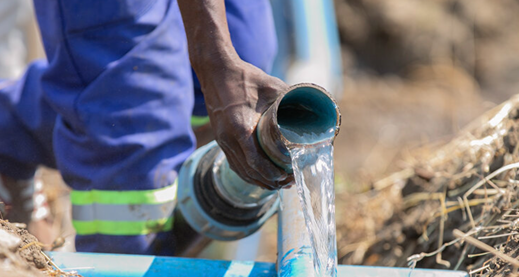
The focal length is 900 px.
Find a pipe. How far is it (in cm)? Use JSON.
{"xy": [243, 199], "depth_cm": 130.8}
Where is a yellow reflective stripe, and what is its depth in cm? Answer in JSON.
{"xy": [124, 195], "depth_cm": 135.7}
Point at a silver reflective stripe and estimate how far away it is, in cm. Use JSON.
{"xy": [122, 211], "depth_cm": 135.9}
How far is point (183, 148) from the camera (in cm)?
142.0
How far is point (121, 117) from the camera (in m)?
1.348
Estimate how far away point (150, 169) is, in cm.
136.0
